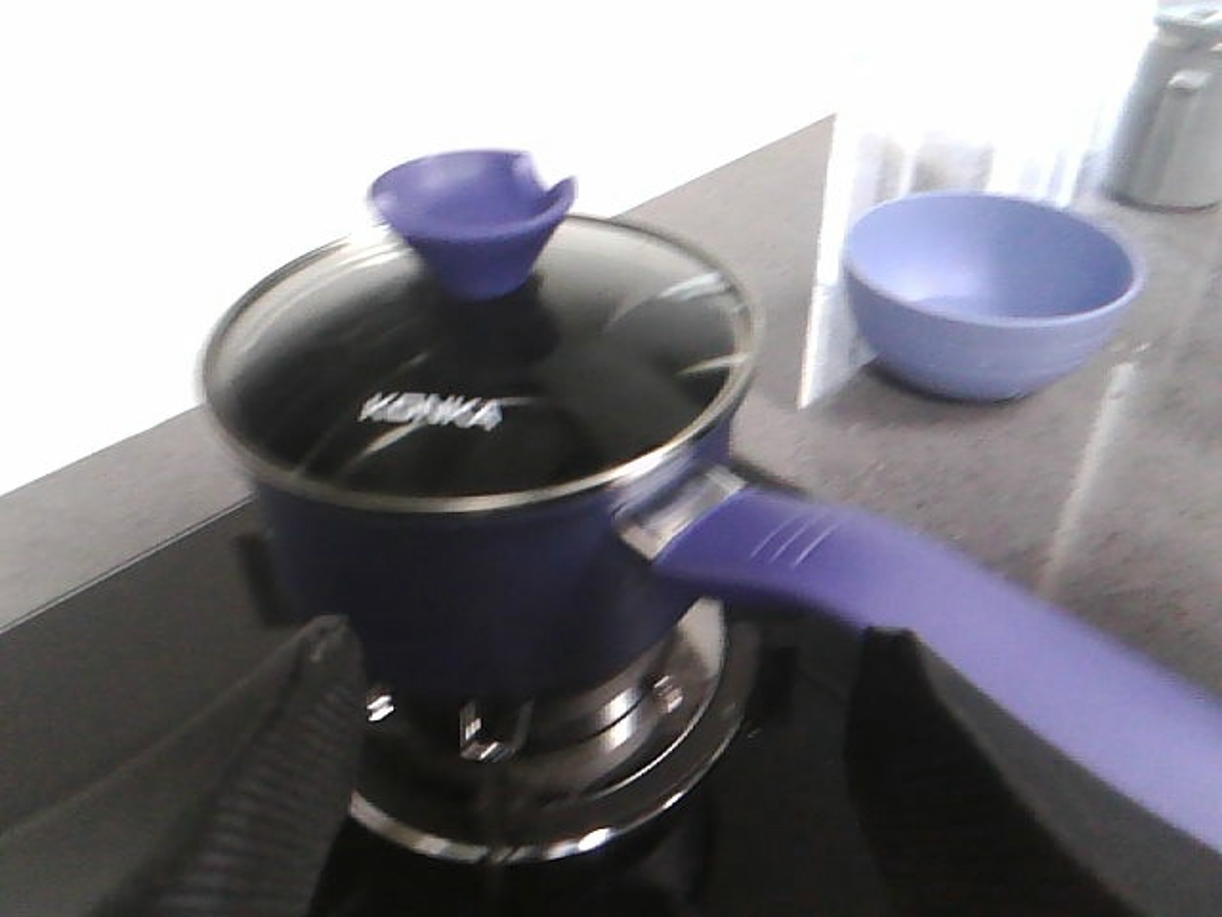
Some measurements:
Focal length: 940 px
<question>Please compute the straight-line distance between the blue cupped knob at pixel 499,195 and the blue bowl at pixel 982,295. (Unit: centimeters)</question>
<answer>37.8 cm</answer>
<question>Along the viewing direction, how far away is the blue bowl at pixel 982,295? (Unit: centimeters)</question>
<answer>56.4 cm</answer>
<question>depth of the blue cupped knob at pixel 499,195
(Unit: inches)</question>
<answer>11.2 in</answer>
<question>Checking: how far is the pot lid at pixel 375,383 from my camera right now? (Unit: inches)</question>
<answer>10.4 in</answer>
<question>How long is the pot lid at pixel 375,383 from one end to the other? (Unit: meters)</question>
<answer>0.165 m</answer>
